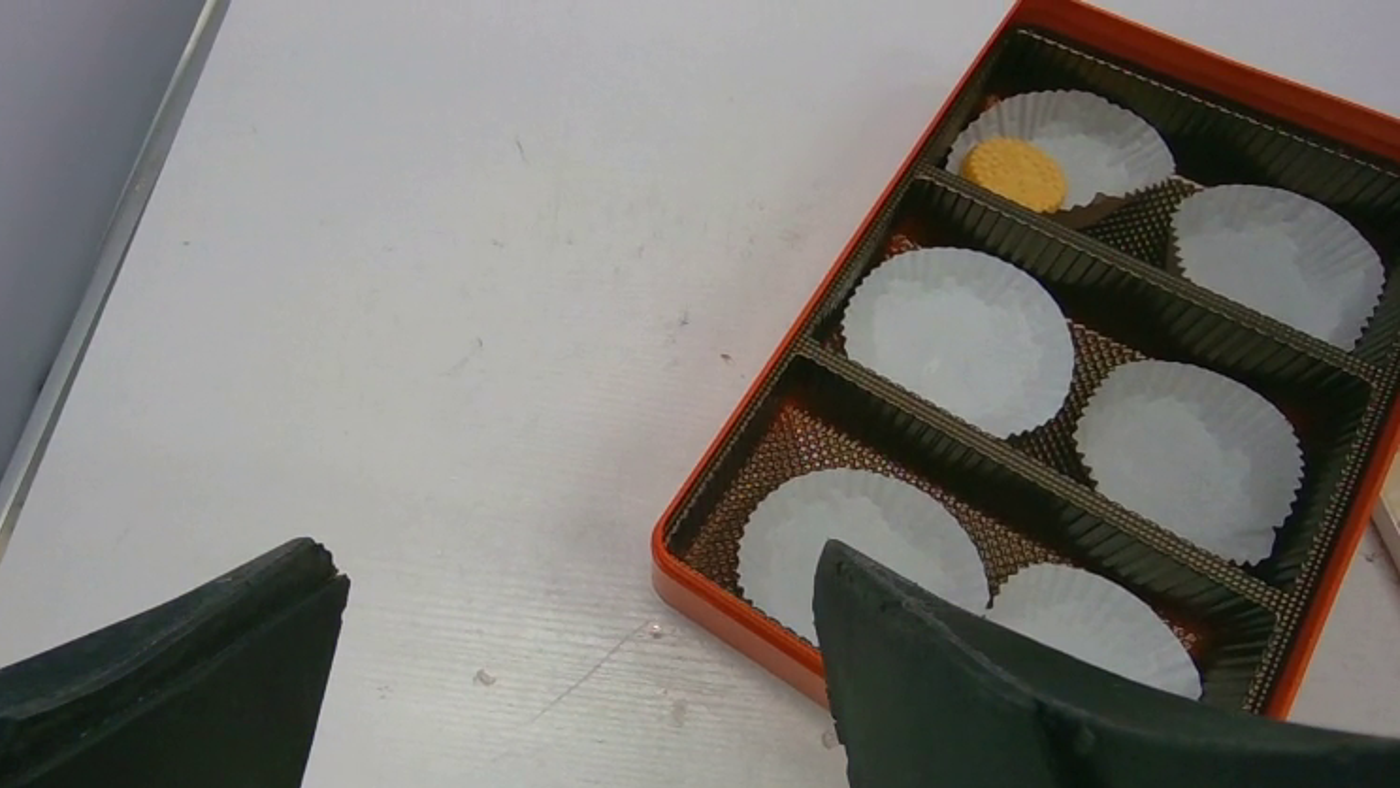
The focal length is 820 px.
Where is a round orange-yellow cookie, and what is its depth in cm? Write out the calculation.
Location: (1009, 164)
Opposite edges: (973, 149), (1065, 193)
Apparent span = √((1065 - 973)² + (193 - 149)²) = 102 px
Physical span ≈ 4.6 cm
Depth = focal length · physical span / apparent span = 820 · 4.6 / 102 = 37.0 cm
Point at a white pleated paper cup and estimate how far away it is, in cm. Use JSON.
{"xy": [1186, 442], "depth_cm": 33.6}
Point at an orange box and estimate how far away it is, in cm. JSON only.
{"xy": [1297, 136], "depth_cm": 34.7}
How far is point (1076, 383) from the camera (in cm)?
34.8
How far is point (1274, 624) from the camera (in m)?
0.270
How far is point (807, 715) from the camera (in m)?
0.315
